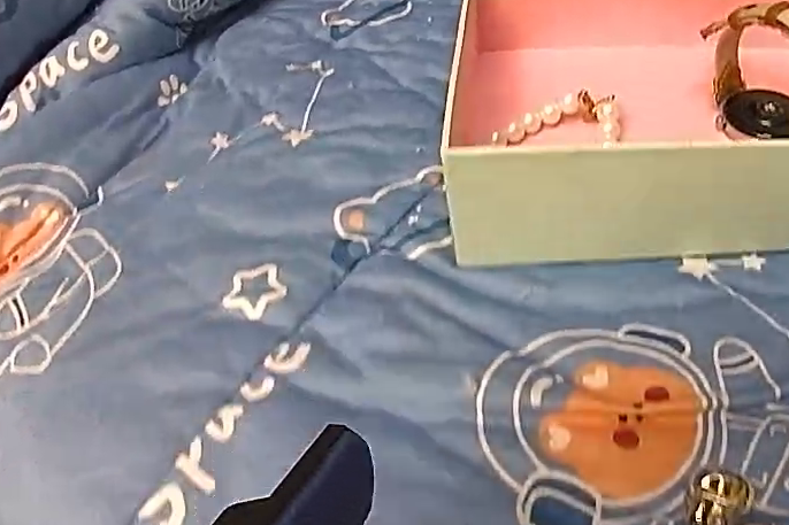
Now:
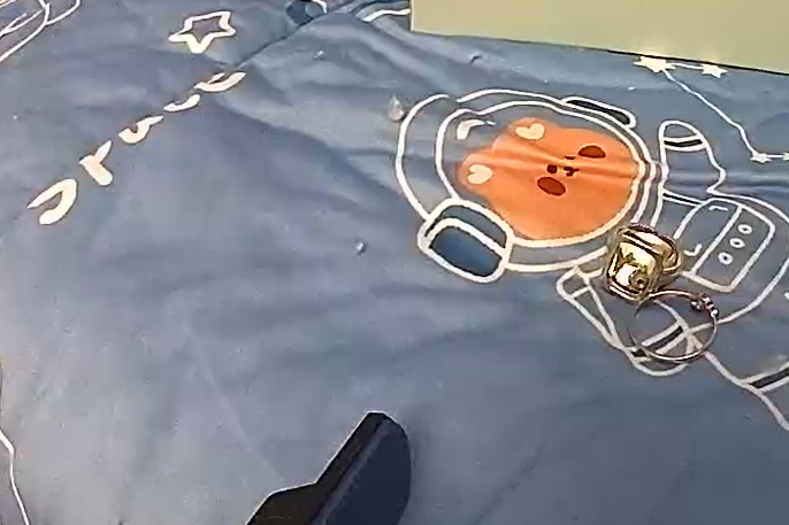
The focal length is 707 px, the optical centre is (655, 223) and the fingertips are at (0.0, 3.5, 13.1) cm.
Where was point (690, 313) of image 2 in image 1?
out of view
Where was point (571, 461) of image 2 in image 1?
out of view
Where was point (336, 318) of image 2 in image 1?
out of view
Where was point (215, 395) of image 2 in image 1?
out of view
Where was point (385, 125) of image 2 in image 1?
[462, 397]
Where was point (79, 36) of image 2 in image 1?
[132, 308]
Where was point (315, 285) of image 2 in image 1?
out of view
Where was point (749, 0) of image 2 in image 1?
[780, 194]
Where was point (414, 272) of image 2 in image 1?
out of view
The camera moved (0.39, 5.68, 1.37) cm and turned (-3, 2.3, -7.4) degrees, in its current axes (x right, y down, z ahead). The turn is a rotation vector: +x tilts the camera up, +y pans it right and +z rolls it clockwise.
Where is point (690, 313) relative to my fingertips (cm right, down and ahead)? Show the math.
In image 1: out of view, so can't triangulate
Estimated depth ≈ 15.8 cm
Right of the camera = (x - centre x) × depth / focal length = (690 - 655) × 15.8 / 707 = 0.8 cm
Down from the camera = (y - centre y) × depth / focal length = (313 - 223) × 15.8 / 707 = 2.0 cm
Offset = (right, down, depth) - fingertips = (0.8, 2.0, 15.8) - (0.0, 3.5, 13.1) = (0.8, -1.5, 2.7) cm
If I closed now, would that point be between the fingertips? no
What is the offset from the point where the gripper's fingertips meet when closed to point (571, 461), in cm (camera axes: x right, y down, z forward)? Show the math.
In image 1: out of view, so can't triangulate
Estimated depth ≈ 12.5 cm
Right of the camera ≈ -1.6 cm
Down from the camera ≈ 4.4 cm
Offset = (right, down, depth) - fingertips = (-1.6, 4.4, 12.5) - (0.0, 3.5, 13.1) = (-1.6, 0.9, -0.6) cm
If I closed now, would that point be between the fingertips? yes
